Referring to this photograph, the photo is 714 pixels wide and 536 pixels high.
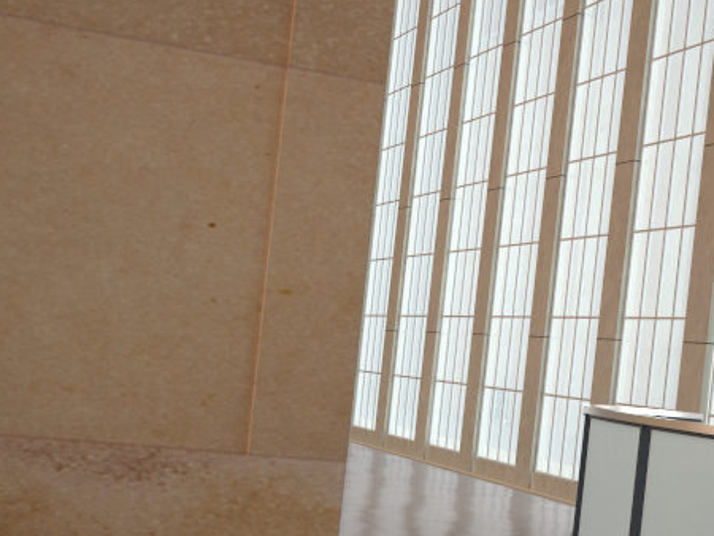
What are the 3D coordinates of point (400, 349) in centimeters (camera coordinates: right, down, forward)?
(123, 229, 3923)

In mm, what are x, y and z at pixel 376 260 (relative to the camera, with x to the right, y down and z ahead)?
(608, -197, 42120)

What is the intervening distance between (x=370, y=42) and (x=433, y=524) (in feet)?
36.9

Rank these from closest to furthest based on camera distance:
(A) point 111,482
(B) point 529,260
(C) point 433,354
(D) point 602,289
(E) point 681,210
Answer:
1. (A) point 111,482
2. (E) point 681,210
3. (D) point 602,289
4. (B) point 529,260
5. (C) point 433,354

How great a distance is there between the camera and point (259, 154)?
24.8 feet

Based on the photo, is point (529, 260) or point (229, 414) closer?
point (229, 414)

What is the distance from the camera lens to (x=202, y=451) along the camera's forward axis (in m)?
7.42

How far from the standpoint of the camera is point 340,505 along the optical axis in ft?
24.9

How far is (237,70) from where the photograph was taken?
7.54 metres

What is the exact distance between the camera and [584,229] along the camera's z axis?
95.8 feet

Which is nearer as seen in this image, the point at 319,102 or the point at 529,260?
the point at 319,102

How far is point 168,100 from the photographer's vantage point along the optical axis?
7.42 m

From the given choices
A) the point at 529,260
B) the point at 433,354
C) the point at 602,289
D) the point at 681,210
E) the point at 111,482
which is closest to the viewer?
the point at 111,482

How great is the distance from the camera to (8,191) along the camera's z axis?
7.17m

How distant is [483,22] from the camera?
119 feet

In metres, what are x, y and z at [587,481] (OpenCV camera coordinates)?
(2.55, 2.35, 15.24)

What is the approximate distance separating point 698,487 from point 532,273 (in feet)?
63.3

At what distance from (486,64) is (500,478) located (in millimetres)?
10716

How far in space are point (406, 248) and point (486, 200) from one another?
5.84 m

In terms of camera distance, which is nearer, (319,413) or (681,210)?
(319,413)

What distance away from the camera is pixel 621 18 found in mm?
28812

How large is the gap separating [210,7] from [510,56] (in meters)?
27.0

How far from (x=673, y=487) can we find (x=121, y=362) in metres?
6.94
